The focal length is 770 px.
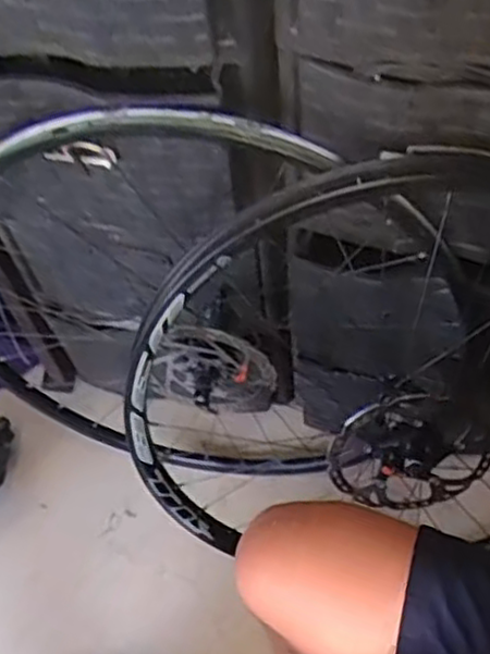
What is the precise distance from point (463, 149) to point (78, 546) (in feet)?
2.42

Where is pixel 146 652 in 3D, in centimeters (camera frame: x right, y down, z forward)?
(-13.1, 42.9, 97.7)

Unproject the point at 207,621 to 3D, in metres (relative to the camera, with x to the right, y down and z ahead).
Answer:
(-0.052, 0.400, 1.002)

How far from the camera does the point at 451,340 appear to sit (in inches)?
32.76

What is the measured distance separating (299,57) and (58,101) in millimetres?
213

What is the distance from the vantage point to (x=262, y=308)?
92.4 centimetres

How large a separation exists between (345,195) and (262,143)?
0.271ft

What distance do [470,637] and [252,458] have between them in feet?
2.20

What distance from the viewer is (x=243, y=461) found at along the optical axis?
3.647 feet

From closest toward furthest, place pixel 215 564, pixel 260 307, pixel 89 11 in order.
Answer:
1. pixel 89 11
2. pixel 260 307
3. pixel 215 564

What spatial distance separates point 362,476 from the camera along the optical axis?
2.785ft

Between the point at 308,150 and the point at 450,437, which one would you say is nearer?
the point at 308,150

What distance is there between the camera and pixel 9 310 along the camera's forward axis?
1065mm

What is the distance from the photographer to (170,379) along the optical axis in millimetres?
886

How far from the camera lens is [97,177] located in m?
0.77

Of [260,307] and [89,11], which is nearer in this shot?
[89,11]

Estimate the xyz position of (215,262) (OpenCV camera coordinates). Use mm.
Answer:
(-24, -52, 678)

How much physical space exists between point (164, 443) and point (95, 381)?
0.499 feet

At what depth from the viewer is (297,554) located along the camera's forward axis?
0.51 m

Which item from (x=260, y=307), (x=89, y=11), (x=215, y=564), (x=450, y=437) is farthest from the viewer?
(x=215, y=564)

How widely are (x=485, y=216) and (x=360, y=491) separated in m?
0.31

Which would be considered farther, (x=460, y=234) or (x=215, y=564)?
(x=215, y=564)

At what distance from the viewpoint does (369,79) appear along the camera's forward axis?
2.151 feet
